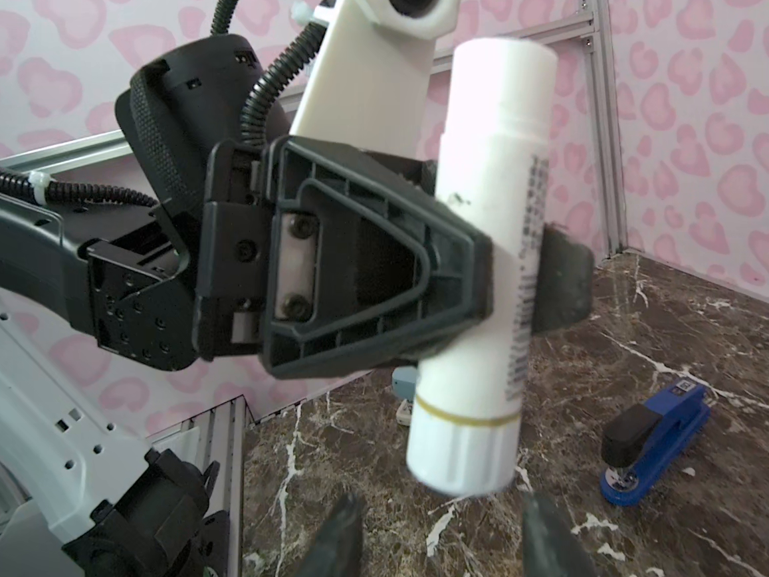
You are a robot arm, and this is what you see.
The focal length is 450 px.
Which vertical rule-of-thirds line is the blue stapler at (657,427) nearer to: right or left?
right
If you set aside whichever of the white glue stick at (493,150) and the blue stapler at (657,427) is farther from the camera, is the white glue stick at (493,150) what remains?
yes
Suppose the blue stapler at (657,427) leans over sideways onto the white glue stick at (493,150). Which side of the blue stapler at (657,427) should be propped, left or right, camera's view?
left
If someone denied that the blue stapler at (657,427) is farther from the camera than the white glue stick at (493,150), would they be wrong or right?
wrong
